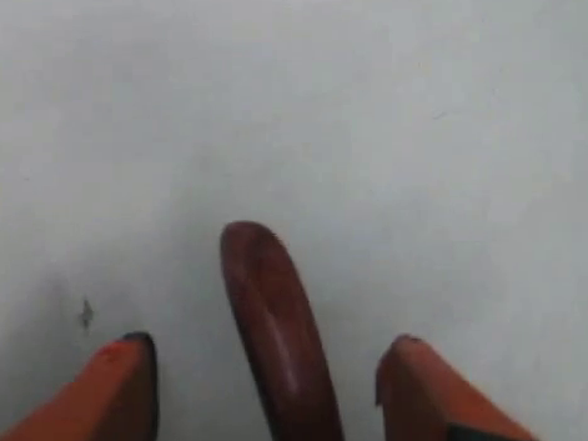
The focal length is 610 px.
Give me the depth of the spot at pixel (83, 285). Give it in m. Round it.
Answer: 0.15 metres
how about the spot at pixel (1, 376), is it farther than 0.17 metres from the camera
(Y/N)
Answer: N
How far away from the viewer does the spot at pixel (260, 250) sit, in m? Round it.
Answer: 0.11 metres
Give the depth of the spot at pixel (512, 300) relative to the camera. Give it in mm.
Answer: 258 millimetres
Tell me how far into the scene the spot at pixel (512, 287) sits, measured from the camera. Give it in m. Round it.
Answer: 0.26 metres
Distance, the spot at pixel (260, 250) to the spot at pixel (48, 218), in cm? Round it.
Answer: 6 centimetres
